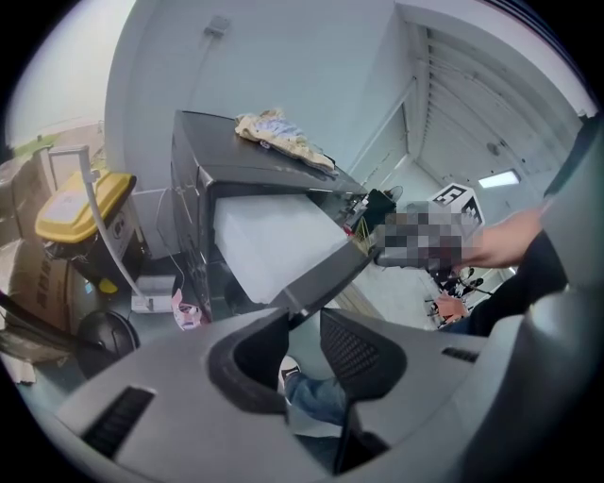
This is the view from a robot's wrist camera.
Estimate how far from the lens pixel <380, 161> is. Use cm. A rough figure will do. Leave out the unit. -> 298
Between pixel <325, 370> and pixel <240, 151>, which is further from where the shot was taken? -> pixel <325, 370>
Pixel <280, 150> vs pixel <343, 341>, which is nearer the lens? -> pixel <343, 341>
If I drew a straight line from pixel <301, 109> to pixel <343, 341>, how long would it be? Use cm. A rough figure will do. Leave out the unit. -> 119
Work out how far pixel <301, 109> is from the camera's viewpoint. Use cm. A rough figure will do. Leave out the unit. -> 77
